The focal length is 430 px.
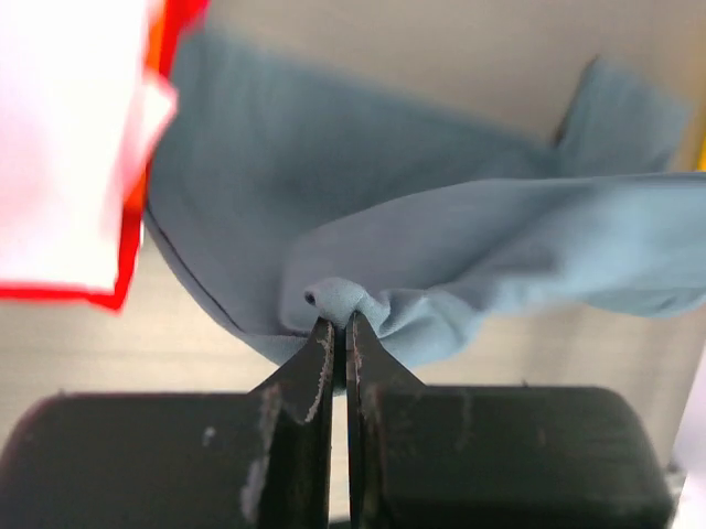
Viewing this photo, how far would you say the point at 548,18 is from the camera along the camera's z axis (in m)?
0.419

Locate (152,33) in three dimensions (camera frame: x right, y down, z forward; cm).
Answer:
(-8.8, -10.2, 18.7)

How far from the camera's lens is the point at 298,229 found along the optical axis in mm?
340

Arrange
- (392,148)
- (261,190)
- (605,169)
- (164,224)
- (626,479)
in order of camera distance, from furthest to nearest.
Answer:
(605,169) → (392,148) → (261,190) → (164,224) → (626,479)

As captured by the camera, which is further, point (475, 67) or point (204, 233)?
point (475, 67)

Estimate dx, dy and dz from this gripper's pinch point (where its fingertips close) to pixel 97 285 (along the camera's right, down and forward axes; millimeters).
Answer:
(-112, -10, 43)

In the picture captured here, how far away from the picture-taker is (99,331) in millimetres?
300

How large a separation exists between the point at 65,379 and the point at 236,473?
0.334 metres

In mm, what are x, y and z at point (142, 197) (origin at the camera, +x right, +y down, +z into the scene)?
(-109, -36, 222)

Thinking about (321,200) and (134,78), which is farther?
(321,200)

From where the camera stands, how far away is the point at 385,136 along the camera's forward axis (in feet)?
1.204

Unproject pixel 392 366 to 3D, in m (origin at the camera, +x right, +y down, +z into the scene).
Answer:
(0.008, 0.022, 0.095)

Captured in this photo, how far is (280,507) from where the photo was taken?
1.48 inches

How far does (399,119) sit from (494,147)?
4.28 inches

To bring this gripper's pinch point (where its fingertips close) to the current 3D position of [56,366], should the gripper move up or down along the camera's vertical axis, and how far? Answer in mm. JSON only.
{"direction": "down", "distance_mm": 50}

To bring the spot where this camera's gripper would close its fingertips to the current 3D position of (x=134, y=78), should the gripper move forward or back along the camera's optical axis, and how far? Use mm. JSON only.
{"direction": "forward", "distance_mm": 29}

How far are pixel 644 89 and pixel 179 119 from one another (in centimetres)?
51.6

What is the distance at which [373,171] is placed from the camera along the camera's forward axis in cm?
37.0

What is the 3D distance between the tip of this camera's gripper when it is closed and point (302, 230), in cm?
20.2

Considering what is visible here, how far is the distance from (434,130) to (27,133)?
0.305 metres

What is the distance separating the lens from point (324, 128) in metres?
0.343

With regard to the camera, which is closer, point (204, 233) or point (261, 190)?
point (204, 233)

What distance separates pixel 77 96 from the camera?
0.170 metres

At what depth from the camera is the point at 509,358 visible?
1.610 ft

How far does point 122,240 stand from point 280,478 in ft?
0.672

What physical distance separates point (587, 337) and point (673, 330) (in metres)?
0.199

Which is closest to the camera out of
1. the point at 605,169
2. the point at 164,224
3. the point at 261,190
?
the point at 164,224
